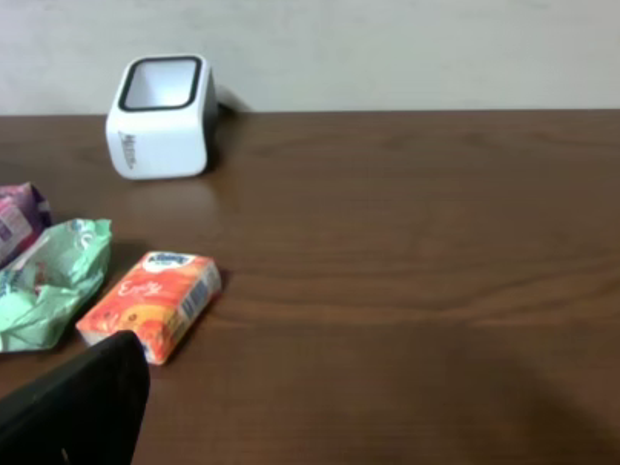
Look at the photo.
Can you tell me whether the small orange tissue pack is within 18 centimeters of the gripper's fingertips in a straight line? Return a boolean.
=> false
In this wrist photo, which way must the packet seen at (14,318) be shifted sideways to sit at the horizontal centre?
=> right
